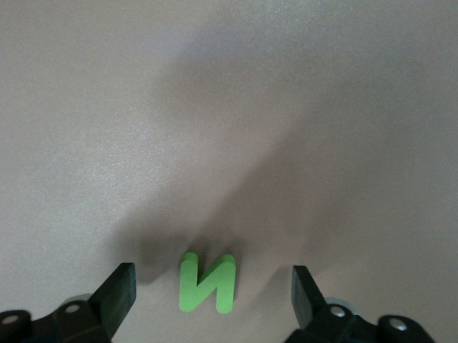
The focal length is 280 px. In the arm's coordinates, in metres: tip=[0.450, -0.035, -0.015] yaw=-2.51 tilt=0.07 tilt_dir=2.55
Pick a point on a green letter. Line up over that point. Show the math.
Green letter: pixel (218, 276)
Where the gripper would land: (213, 279)
Offset right in the image ≈ 0.003 m
Offset up in the image ≈ 0.010 m
Image right, in the arm's axes = (cos(yaw), sin(yaw)) = (cos(-2.51), sin(-2.51)) = (-0.807, -0.590)
Image up, in the arm's axes = (-sin(yaw), cos(yaw)) = (0.590, -0.807)
Move = offset right × image right + offset up × image up = 0.003 × (-0.807, -0.590) + 0.010 × (0.590, -0.807) = (0.003, -0.010) m
Target = tip + move = (0.450, -0.035) + (0.003, -0.010) = (0.453, -0.045) m
Distance to move = √(0.003² + (-0.010)²) = 0.010 m
Already lined up (within 0.02 m)? 0.010 < 0.02, so yes
